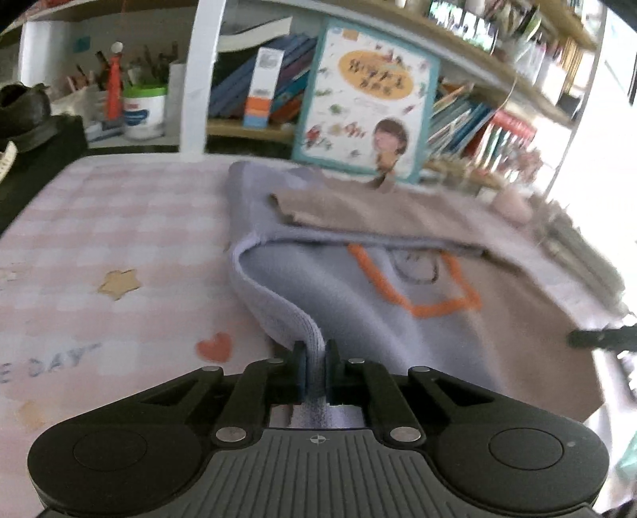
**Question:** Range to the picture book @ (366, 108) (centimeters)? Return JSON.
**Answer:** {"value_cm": 46.3}

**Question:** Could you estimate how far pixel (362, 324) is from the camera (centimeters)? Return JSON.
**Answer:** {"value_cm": 18.9}

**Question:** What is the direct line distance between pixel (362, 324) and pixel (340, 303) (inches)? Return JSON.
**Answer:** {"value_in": 0.8}

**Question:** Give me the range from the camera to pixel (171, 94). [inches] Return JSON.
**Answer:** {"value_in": 16.2}

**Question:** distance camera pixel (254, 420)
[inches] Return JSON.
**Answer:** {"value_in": 2.5}

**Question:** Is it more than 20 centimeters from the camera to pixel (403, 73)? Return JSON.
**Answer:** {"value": true}

